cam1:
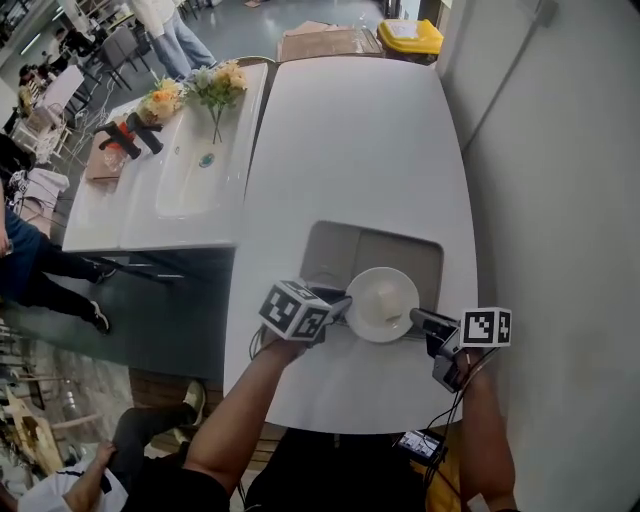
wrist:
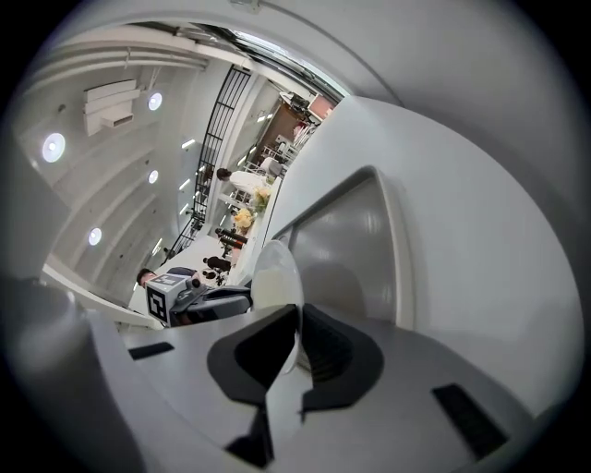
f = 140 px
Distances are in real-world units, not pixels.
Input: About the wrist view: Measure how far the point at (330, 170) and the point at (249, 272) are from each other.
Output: 44.2 cm.
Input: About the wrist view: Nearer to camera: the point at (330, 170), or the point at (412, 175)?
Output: The point at (412, 175).
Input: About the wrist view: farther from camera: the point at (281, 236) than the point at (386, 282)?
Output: Yes.
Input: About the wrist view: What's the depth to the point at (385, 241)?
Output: 11.6 cm.
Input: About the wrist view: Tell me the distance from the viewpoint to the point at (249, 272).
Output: 51.0 cm.
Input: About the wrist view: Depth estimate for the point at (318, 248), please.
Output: 21.1 cm.
